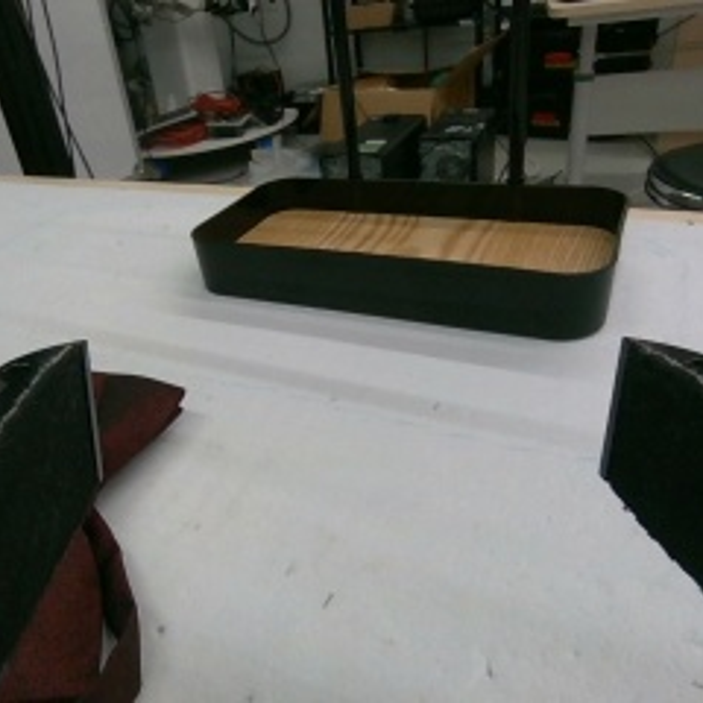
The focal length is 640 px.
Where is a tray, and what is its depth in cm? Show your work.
Position in the image: (546, 229)
Edge pixels: (197, 250), (612, 264)
Size in the image = sqrt((612 - 197)^2 + (264 - 250)^2) = 415 px
Physical size ≈ 19.4 cm
Depth = focal length * physical size / size in the image = 640 * 19.4 / 415 = 29.9 cm
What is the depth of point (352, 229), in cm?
35.2
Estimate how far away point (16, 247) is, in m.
0.440
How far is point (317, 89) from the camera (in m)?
3.064
